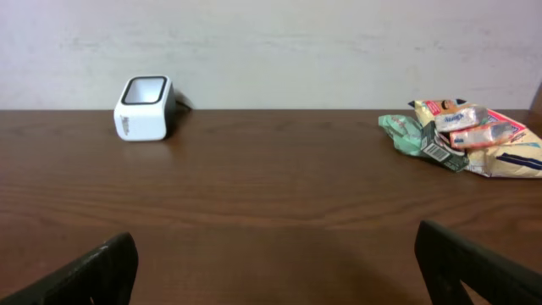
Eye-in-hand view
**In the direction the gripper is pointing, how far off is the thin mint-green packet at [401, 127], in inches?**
14.6 inches.

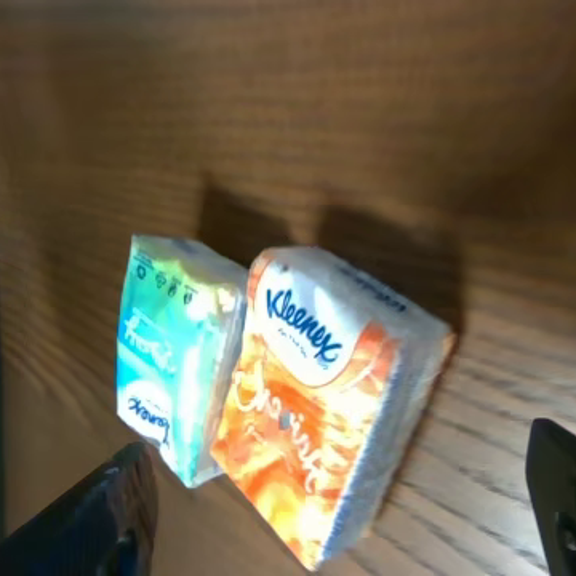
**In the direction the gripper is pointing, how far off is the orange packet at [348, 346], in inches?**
1.4 inches.

